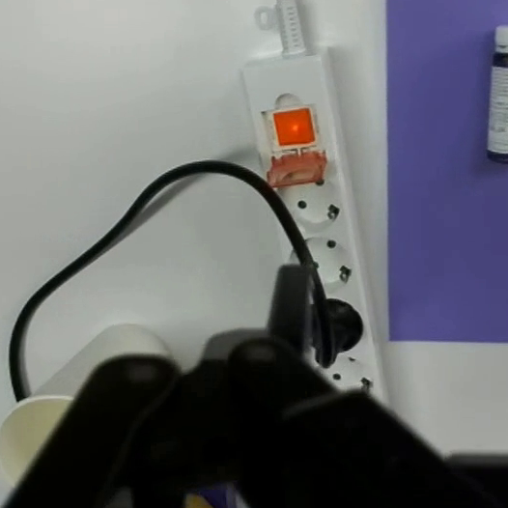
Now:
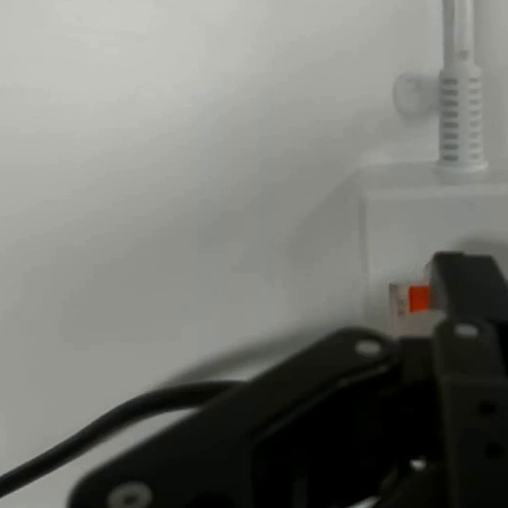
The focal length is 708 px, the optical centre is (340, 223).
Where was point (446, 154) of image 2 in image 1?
[284, 46]
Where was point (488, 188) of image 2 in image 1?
[298, 61]
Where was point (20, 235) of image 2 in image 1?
[82, 116]
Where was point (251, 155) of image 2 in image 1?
[194, 59]
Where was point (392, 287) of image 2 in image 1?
[264, 115]
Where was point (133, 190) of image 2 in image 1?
[136, 86]
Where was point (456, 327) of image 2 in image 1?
on the gripper
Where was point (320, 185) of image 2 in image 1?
[231, 72]
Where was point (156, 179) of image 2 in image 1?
[147, 78]
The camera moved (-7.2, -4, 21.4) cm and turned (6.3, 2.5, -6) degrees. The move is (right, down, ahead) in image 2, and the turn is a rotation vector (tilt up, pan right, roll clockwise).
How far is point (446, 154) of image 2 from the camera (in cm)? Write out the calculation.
Same point in image 1: (284, 46)
Lens distortion: small
Corrected for the turn = (284, 46) rotated by (-6.3, -2.5, 6) degrees = (269, 120)
Shift in x = 269 - 446 = -177 px
Pixels from centre = 269 - 340 = -71 px
Depth = (focal length * move right - pixels from centre * move ahead) / shift = (708 * (-7.2) - (-71) * 21.4) / (-177) = (-5097.6 - (-1519.4)) / (-177) = -3578.2 / (-177) = 20.2 cm
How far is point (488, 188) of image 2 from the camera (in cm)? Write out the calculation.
Same point in image 1: (298, 61)
Lens distortion: small
Corrected for the turn = (298, 61) rotated by (-6.3, -2.5, 6) degrees = (281, 136)
Shift in x = 281 - 488 = -207 px
Pixels from centre = 281 - 340 = -59 px
Depth = (focal length * move right - pixels from centre * move ahead) / shift = (708 * (-7.2) - (-59) * 21.4) / (-207) = (-5097.6 - (-1262.6)) / (-207) = -3835 / (-207) = 18.5 cm
